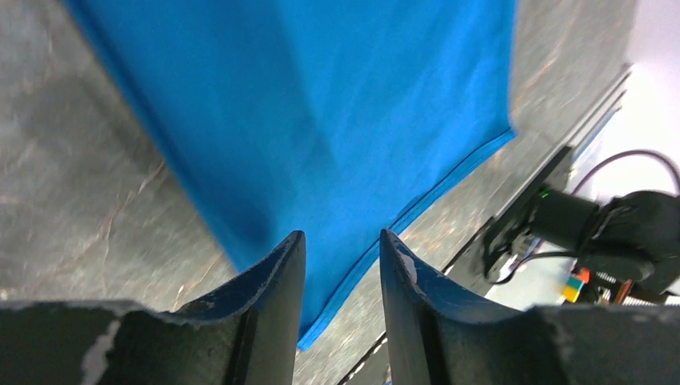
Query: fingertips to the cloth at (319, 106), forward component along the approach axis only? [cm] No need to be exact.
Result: About 6 cm
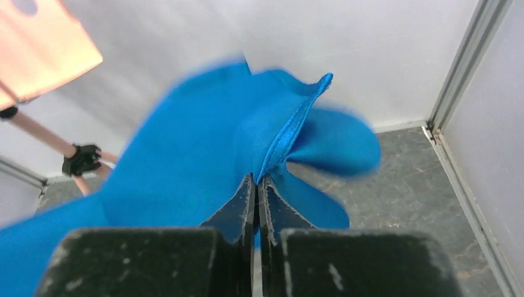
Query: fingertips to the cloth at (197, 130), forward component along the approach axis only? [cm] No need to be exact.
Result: About 7 cm
